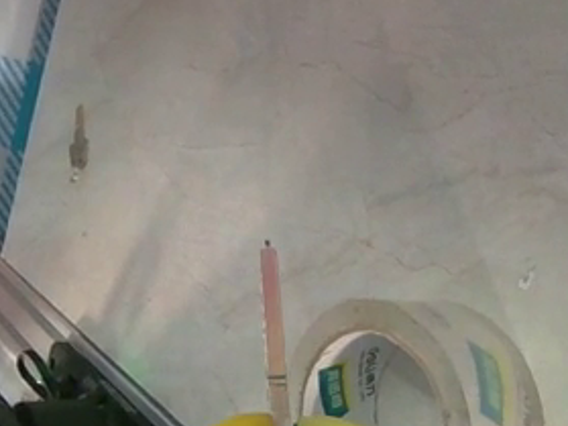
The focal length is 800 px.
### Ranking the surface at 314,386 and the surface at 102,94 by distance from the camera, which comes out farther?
surface at 102,94

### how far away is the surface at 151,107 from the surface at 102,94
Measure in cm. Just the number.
7.7

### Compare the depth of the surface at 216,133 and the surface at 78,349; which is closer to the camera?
surface at 216,133

